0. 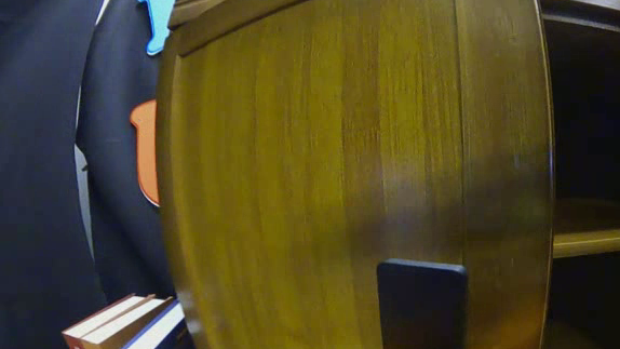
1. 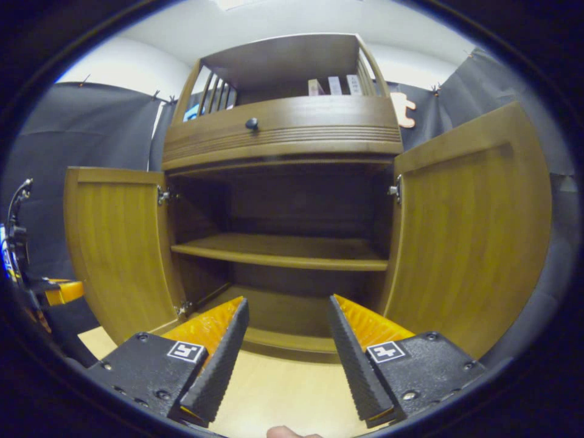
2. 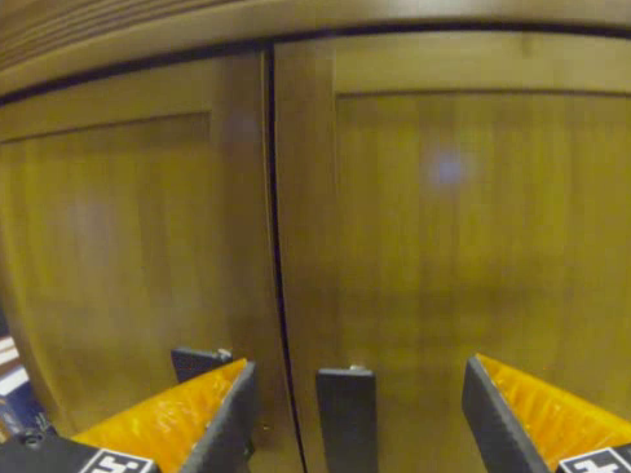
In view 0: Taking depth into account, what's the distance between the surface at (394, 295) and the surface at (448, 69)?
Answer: 4.0 inches
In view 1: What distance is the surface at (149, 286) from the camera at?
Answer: 14.2 inches
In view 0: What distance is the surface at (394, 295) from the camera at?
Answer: 4.1 inches
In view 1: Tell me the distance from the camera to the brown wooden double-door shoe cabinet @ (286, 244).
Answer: 19.9 inches
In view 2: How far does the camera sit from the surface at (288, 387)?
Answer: 9.5 inches
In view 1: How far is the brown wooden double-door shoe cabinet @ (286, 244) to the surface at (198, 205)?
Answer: 11.6 inches
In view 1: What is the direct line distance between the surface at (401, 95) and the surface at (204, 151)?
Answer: 39.3 inches
